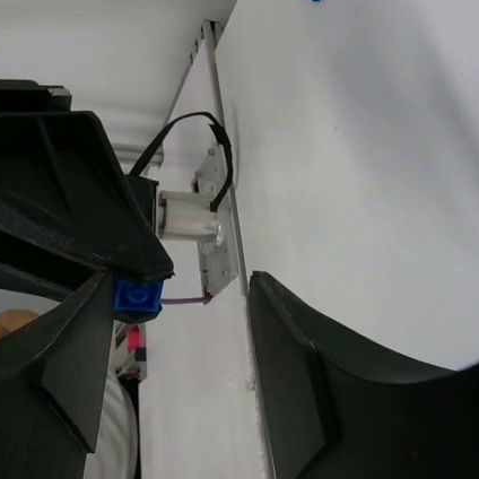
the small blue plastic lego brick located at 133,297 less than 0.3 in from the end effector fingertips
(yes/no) No
